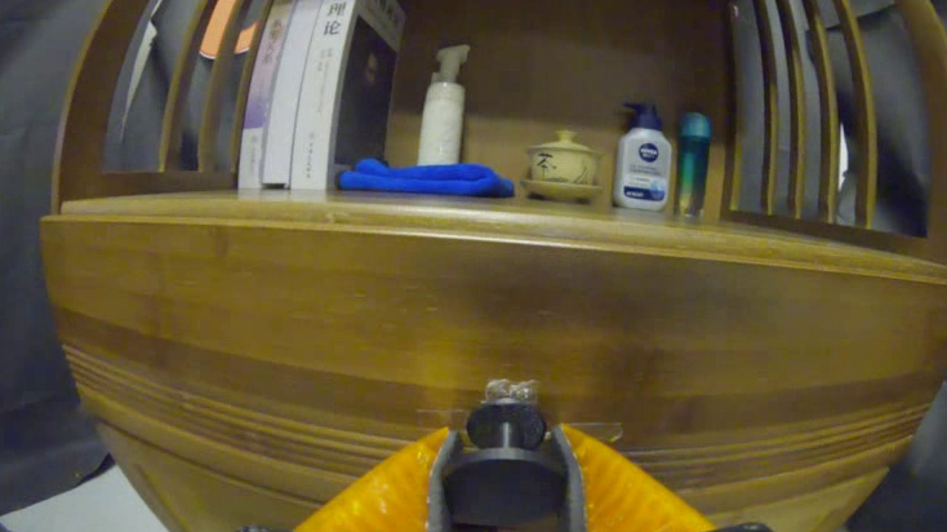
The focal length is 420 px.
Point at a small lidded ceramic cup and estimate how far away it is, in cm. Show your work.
Pixel: (563, 164)
Edges: (529, 163), (599, 169)
Span in pixels = √((599 - 529)² + (169 - 163)²) = 70 px
Physical span ≈ 7.0 cm
Depth = focal length × physical span / span in pixels = 420 × 7.0 / 70 = 42.0 cm
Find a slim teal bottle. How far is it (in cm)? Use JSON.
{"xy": [694, 151], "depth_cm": 43.9}
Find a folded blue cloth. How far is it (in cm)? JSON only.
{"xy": [428, 178], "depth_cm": 32.8}
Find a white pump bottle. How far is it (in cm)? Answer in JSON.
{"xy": [443, 112], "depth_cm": 40.2}
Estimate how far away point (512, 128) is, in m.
0.456
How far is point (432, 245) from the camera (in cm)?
12.2
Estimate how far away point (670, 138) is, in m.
0.456
